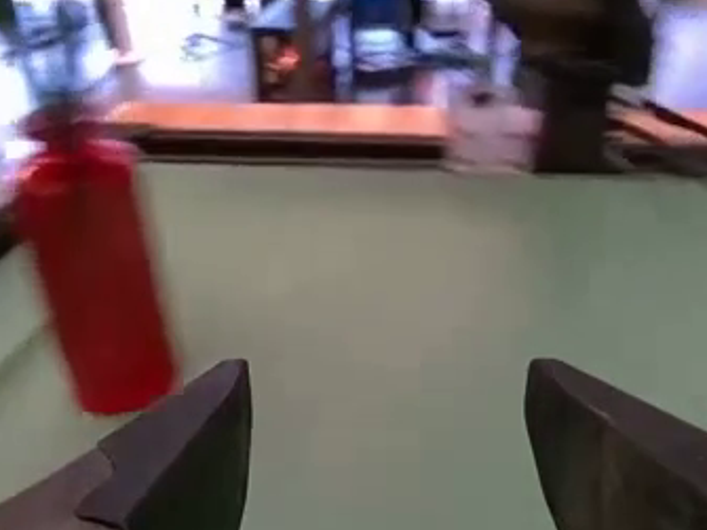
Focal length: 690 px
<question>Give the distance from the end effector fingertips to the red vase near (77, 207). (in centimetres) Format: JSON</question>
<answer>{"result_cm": 18.8}</answer>
